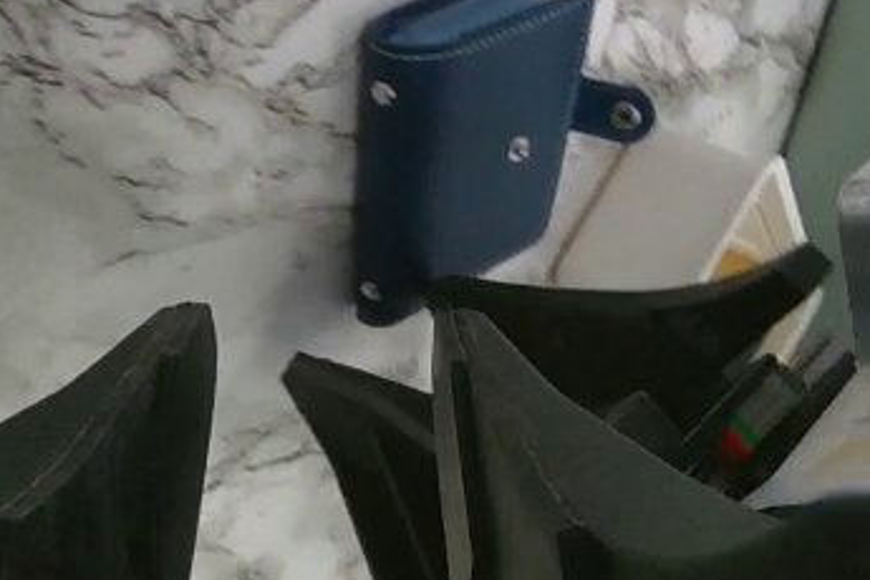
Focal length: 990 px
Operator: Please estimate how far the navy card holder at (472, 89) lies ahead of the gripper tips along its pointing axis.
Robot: 4.8 inches.
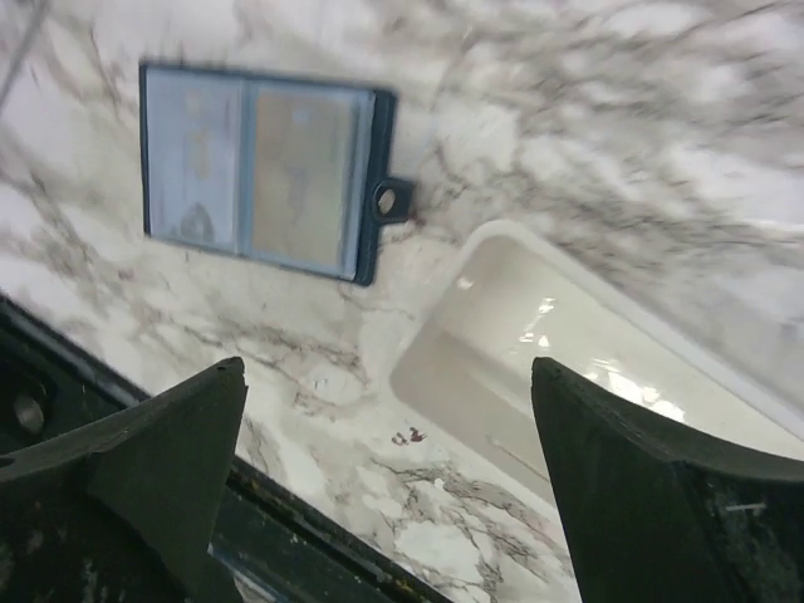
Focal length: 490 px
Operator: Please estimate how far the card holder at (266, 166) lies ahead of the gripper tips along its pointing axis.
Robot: 5.8 inches.
